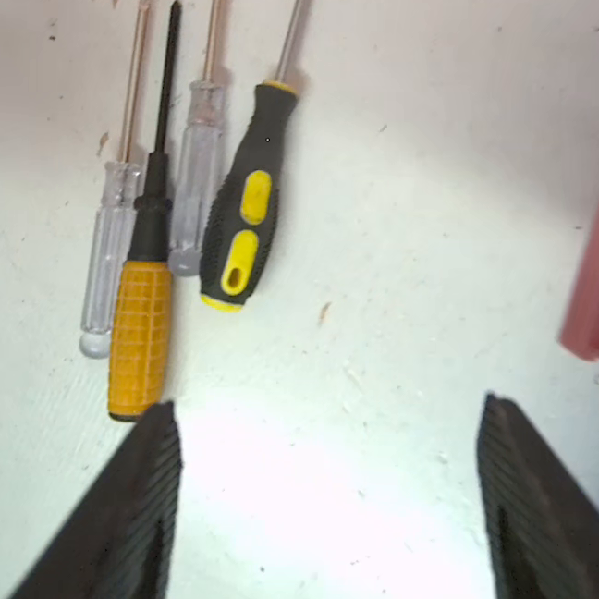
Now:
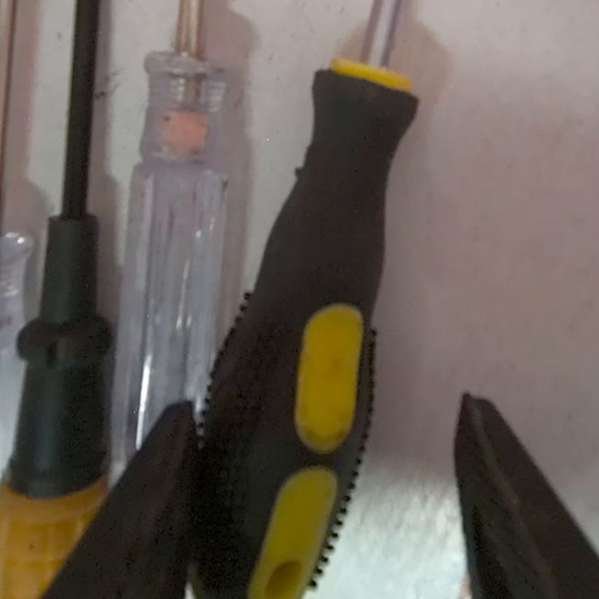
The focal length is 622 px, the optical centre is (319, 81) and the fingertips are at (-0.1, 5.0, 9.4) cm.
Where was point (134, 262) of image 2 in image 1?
[182, 173]
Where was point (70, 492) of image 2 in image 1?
[153, 261]
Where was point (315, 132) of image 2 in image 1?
[255, 109]
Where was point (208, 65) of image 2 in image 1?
[214, 85]
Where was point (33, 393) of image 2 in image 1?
[138, 221]
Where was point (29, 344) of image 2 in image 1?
[137, 203]
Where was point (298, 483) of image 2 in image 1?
[241, 236]
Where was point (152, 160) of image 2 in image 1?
[191, 124]
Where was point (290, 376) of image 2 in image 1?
[239, 196]
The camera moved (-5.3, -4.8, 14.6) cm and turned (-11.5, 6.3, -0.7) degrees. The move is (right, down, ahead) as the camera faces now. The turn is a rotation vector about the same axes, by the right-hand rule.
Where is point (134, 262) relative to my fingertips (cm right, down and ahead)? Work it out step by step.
Match in image 1: (182, 173)
Lens distortion: small
Without the rotation = (182, 173) rotated by (11.5, -6.3, 0.7) degrees = (109, 46)
Shift in y = 46 − 262 = -216 px
Pixels from centre = 46 − 81 = -35 px
Depth = (focal length × move down − pixels from centre × move ahead) ÷ shift = (622 × (-4.8) − (-35) × 14.6) ÷ (-216) = (-2985.6 − (-511)) ÷ (-216) = -2474.6 ÷ (-216) = 11.5 cm
Right of the camera ≈ -3.4 cm
Down from the camera ≈ 3.1 cm
From the fingertips = (right, down, depth) − fingertips = (-3.4, 3.1, 11.5) − (-0.1, 5.0, 9.4) = (-3.3, -1.9, 2.1) cm
Between the fingers? no
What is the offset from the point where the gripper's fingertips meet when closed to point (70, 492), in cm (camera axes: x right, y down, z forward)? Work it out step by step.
Match in image 1: (153, 261)
Lens distortion: small
Without the rotation = (153, 261) rotated by (11.5, -6.3, 0.7) degrees = (83, 133)
Shift in y = 133 − 492 = -359 px
Pixels from centre = 133 − 81 = 52 px
Depth = (focal length × move down − pixels from centre × move ahead) ÷ shift = (622 × (-4.8) − 52 × 14.6) ÷ (-359) = (-2985.6 − 759.2) ÷ (-359) = -3744.8 ÷ (-359) = 10.4 cm
Right of the camera ≈ -4.1 cm
Down from the camera ≈ 6.4 cm
From the fingertips = (right, down, depth) − fingertips = (-4.1, 6.4, 10.4) − (-0.1, 5.0, 9.4) = (-4.0, 1.4, 1.0) cm
Between the fingers? maybe
